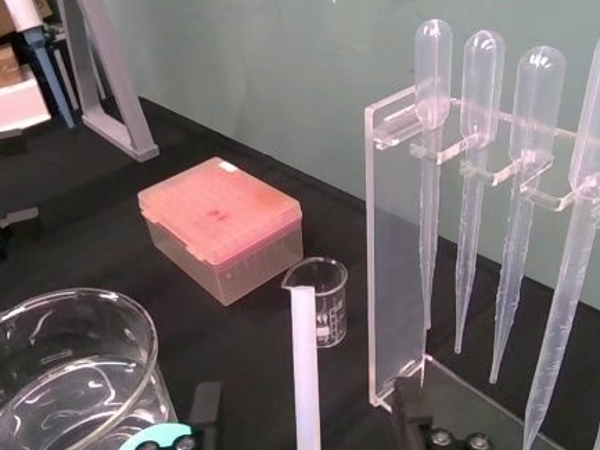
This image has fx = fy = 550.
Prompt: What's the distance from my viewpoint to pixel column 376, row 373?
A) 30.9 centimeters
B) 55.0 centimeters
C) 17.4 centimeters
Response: A)

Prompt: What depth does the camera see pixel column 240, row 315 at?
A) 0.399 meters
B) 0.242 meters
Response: A)

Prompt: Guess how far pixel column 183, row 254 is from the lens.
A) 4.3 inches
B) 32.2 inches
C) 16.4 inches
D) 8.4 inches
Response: C)

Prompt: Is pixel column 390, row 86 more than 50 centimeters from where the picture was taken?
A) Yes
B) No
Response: A)

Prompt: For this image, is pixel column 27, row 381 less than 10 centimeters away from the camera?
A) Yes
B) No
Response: B)

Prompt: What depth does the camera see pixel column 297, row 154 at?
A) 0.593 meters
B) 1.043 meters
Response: B)

